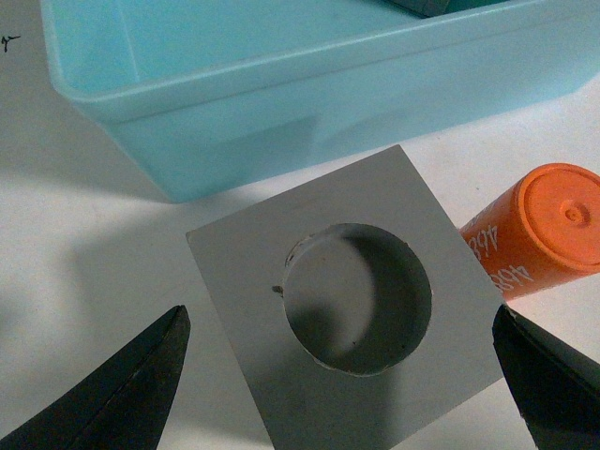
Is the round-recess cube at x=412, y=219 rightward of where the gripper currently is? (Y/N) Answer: Y
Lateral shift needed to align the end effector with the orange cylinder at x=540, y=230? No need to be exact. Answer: 8 centimetres right
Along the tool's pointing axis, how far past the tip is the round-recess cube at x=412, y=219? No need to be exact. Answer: About 4 centimetres
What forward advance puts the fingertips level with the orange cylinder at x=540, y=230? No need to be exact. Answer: About 4 centimetres
